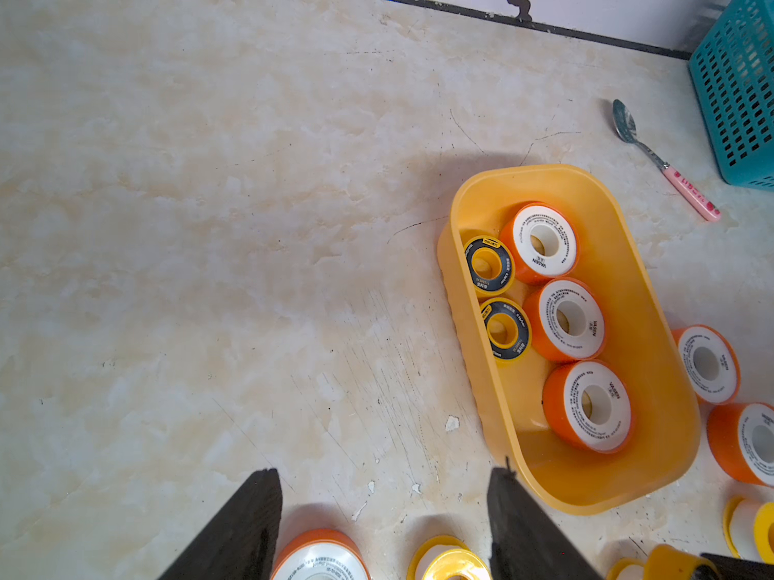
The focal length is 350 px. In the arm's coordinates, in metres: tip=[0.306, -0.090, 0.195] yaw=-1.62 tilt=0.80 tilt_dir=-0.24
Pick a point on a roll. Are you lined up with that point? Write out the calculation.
Roll: pixel (754, 443)
Spot straight below the gripper: (331, 444)
Error right in the picture ≈ 0.393 m
Error up in the picture ≈ -0.006 m
Picture right, in the arm's axes = (cos(yaw), sin(yaw)) = (cos(-1.62), sin(-1.62)) = (-0.049, -0.999)
Picture up, in the arm's axes = (-sin(yaw), cos(yaw)) = (0.999, -0.049)
Move = error right × picture right + error up × picture up = 0.393 × (-0.049, -0.999) + (-0.006) × (0.999, -0.049) = (-0.025, -0.392) m
Goal = tip + move = (0.306, -0.090) + (-0.025, -0.392) = (0.281, -0.482) m
Length of the move = √((-0.025)² + (-0.392)²) = 0.393 m
Lined up (within 0.02 m)? 0.393 ≥ 0.02, so no
